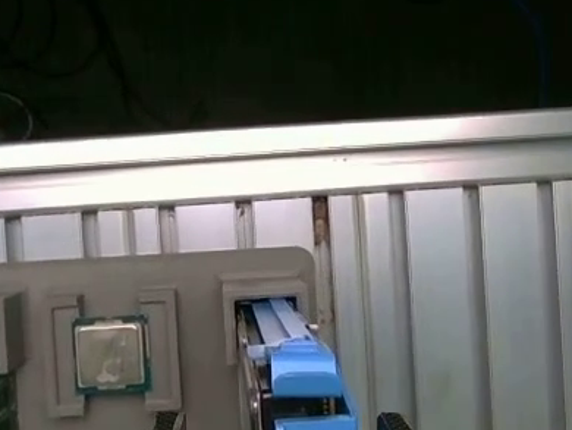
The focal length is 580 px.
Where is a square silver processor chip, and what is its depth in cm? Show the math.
Position in the image: (109, 347)
Opposite edges: (109, 321), (112, 390)
Size in the image = √((112 - 109)² + (390 - 321)²) = 69 px
Real size ≈ 3.4 cm
Depth = focal length · real size / size in the image = 580 · 3.4 / 69 = 28.6 cm
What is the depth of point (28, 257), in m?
0.298
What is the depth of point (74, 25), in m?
1.116
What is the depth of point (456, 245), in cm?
30.4
